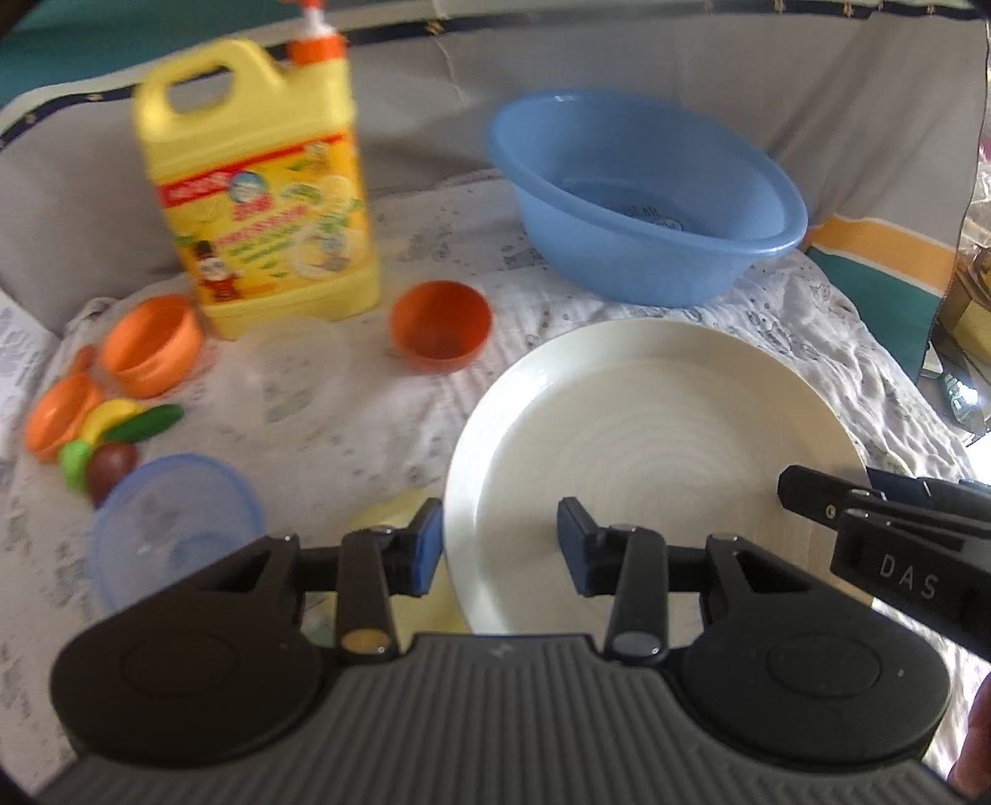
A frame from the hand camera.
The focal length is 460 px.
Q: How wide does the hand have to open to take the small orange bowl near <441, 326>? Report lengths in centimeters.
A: 6.6
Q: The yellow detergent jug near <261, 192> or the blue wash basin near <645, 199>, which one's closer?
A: yellow detergent jug
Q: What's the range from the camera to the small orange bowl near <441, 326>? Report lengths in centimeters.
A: 30.9
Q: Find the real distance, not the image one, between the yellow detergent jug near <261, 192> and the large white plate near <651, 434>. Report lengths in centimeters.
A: 26.9
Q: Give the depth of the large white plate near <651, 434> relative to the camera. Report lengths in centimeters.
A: 18.1
